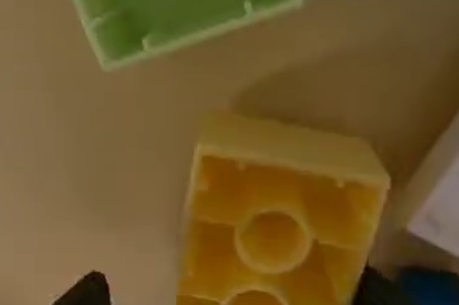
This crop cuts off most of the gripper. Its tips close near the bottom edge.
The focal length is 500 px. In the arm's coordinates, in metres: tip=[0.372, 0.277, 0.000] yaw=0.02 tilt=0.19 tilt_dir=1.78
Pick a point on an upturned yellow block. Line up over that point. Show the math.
Upturned yellow block: at (274, 241)
Where the gripper would land: (230, 295)
Error right in the image: about 0.008 m
Error up in the image: about 0.014 m
Image right, in the arm's axes = (cos(yaw), sin(yaw)) = (cos(0.02), sin(0.02)) = (1.000, 0.020)
Image up, in the arm's axes = (-sin(yaw), cos(yaw)) = (-0.020, 1.000)
Move = error right * image right + error up * image up = 0.008 * (1.000, 0.020) + 0.014 * (-0.020, 1.000) = (0.008, 0.014) m
Target = tip + move = (0.372, 0.277) + (0.008, 0.014) = (0.380, 0.291) m
Length of the move = sqrt(0.008^2 + 0.014^2) = 0.016 m
Lined up already (within 0.02 m)? 0.016 < 0.02, so yes
